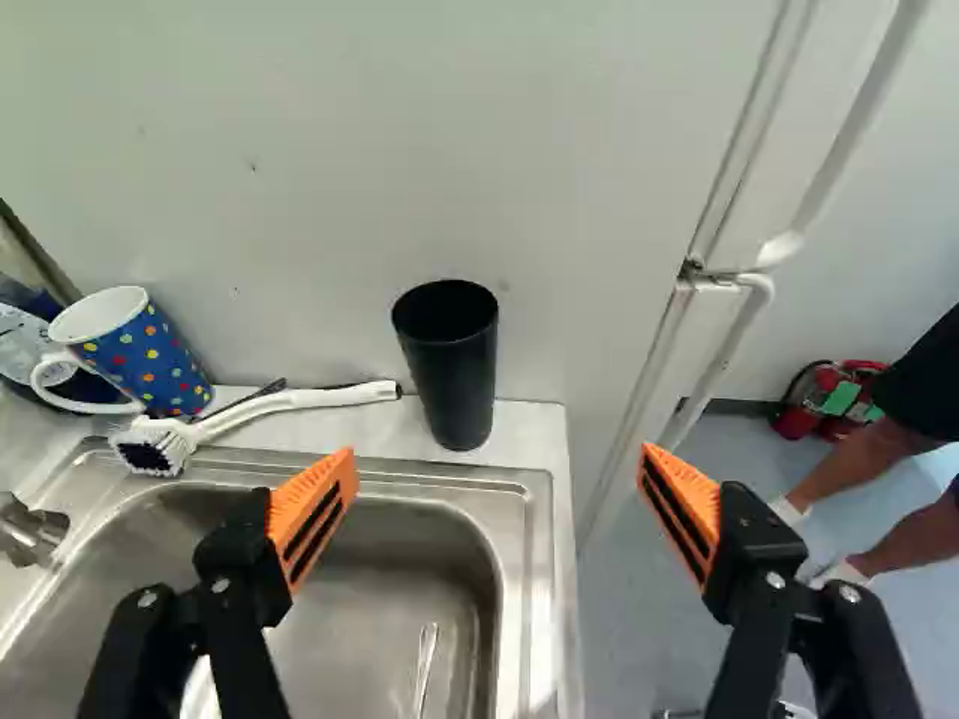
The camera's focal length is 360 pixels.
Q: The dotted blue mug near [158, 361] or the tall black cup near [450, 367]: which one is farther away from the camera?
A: dotted blue mug
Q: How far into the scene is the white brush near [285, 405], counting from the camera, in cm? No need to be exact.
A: 43
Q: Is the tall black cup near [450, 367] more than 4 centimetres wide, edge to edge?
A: yes
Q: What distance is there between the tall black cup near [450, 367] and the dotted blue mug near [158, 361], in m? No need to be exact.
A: 0.33
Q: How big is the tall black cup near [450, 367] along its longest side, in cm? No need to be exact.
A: 18
